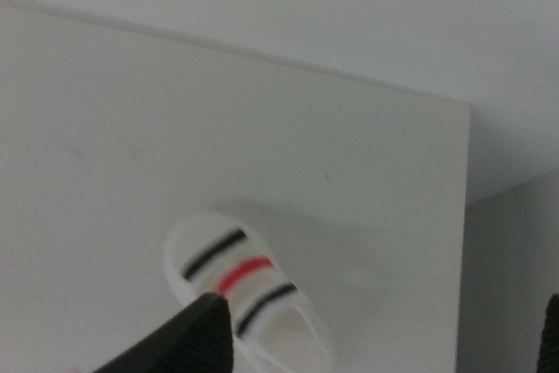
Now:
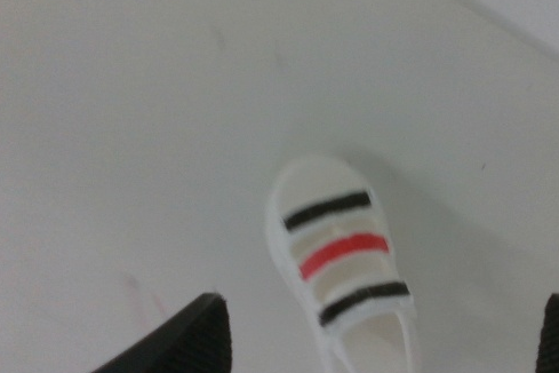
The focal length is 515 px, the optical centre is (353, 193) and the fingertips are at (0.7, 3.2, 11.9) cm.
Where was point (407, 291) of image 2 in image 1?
[294, 287]
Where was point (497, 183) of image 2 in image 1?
[342, 185]
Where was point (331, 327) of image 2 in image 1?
[247, 336]
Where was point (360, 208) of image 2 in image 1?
[239, 242]
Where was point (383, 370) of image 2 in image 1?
[302, 354]
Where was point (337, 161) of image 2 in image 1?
[210, 214]
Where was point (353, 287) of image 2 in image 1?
[253, 301]
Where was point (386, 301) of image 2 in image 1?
[282, 301]
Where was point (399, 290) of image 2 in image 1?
[287, 288]
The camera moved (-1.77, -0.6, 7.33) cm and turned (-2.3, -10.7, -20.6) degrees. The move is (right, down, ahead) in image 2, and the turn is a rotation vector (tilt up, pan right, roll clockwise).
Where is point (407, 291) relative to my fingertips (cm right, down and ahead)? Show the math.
Same point in image 1: (294, 287)
Lens distortion: small
Corrected for the turn = (294, 287) rotated by (2.3, 10.7, 20.6) degrees = (363, 256)
Shift in x = 363 − 407 = -44 px
Pixels from centre = 363 − 353 = 10 px
Depth = (focal length × move right − pixels from centre × move ahead) ÷ shift = (515 × (-1.77) − 10 × 7.33) ÷ (-44) = (-911.55 − 73.3) ÷ (-44) = -984.85 ÷ (-44) = 22.4 cm
Right of the camera = (x − centre x) × depth ÷ focal length = (407 − 353) × 22.4 ÷ 515 = 2.3 cm
Down from the camera = (y − centre y) × depth ÷ focal length = (291 − 193) × 22.4 ÷ 515 = 4.3 cm
Offset = (right, down, depth) − fingertips = (2.3, 4.3, 22.4) − (0.7, 3.2, 11.9) = (1.6, 1.1, 10.5) cm
Would the fingertips close on that exact spot? no
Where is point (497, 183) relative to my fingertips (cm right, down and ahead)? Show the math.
Same point in image 1: (342, 185)
Lens distortion: small
Corrected for the turn = (342, 185) rotated by (2.3, 10.7, 20.6) degrees = (444, 178)
Shift in x = 444 − 497 = -53 px
Pixels from centre = 444 − 353 = 91 px
Depth = (focal length × move right − pixels from centre × move ahead) ÷ shift = (515 × (-1.77) − 91 × 7.33) ÷ (-53) = (-911.55 − 667.03) ÷ (-53) = -1578.58 ÷ (-53) = 29.8 cm
Right of the camera = (x − centre x) × depth ÷ focal length = (497 − 353) × 29.8 ÷ 515 = 8.3 cm
Down from the camera = (y − centre y) × depth ÷ focal length = (183 − 193) × 29.8 ÷ 515 = -0.6 cm
Offset = (right, down, depth) − fingertips = (8.3, -0.6, 29.8) − (0.7, 3.2, 11.9) = (7.6, -3.8, 17.9) cm
Would the fingertips close on that exact spot? no
